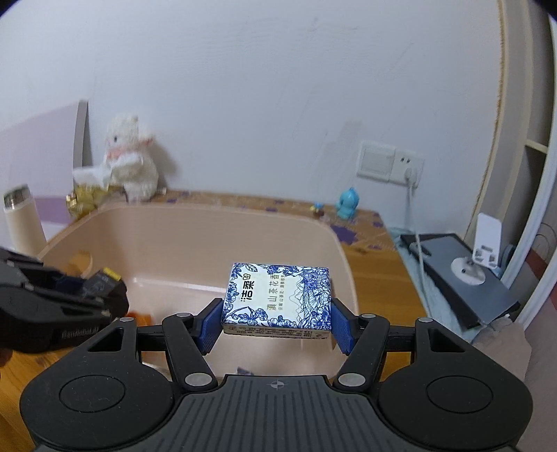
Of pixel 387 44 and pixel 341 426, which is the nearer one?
pixel 341 426

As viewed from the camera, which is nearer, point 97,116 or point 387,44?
point 387,44

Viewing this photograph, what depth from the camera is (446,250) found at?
54.8cm

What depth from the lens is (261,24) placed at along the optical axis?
0.430 metres

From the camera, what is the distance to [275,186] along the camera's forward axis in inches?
25.17

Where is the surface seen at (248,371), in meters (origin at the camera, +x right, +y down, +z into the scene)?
(-0.027, 0.129, 0.242)

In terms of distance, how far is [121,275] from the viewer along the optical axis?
0.323 metres

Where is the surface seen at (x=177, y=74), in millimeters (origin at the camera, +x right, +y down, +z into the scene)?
(-239, -416, 503)

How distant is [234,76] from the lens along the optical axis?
503 millimetres

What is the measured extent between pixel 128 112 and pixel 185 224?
51.0 centimetres

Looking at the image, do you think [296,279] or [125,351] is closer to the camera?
[125,351]

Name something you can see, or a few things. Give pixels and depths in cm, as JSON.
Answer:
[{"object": "blue-and-white patterned tissue pack", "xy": [279, 299], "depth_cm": 13.0}, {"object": "white phone stand", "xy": [484, 250], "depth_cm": 40.4}, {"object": "black box", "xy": [100, 283], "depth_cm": 18.6}, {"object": "tub", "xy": [194, 240], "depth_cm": 30.9}, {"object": "blue figurine", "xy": [348, 203], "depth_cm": 55.5}]

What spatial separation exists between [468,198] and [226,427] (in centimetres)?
80.1

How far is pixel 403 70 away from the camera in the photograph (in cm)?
44.8

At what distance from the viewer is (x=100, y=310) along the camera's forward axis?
144 mm

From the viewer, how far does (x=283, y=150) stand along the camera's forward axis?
23.23 inches

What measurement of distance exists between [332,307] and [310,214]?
46.8 centimetres

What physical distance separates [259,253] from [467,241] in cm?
68.9
